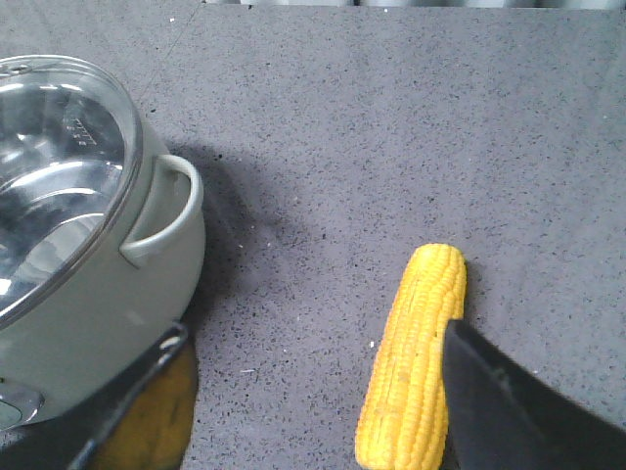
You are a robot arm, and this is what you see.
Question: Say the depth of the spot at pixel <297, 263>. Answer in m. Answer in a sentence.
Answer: The distance from the camera to the spot at pixel <297, 263> is 0.398 m.

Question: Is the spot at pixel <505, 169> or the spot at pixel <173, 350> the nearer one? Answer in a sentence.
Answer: Depth-wise, of the spot at pixel <505, 169> and the spot at pixel <173, 350>, the nearer is the spot at pixel <173, 350>.

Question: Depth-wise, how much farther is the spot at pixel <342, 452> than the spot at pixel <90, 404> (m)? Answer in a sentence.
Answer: The range offset of the spot at pixel <342, 452> beyond the spot at pixel <90, 404> is 0.232 m.

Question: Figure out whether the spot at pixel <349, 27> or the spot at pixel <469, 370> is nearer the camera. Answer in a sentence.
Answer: Of the spot at pixel <349, 27> and the spot at pixel <469, 370>, the one nearer the lens is the spot at pixel <469, 370>.

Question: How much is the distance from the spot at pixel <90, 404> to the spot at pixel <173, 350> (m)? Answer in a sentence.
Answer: Measured in 3D, the distance from the spot at pixel <90, 404> to the spot at pixel <173, 350> is 0.021 m.

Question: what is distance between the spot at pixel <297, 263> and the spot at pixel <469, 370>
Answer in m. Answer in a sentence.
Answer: From the spot at pixel <297, 263> to the spot at pixel <469, 370> it is 0.309 m.

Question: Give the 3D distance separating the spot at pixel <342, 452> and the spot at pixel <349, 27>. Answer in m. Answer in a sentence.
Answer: The distance separating the spot at pixel <342, 452> and the spot at pixel <349, 27> is roughly 0.459 m.

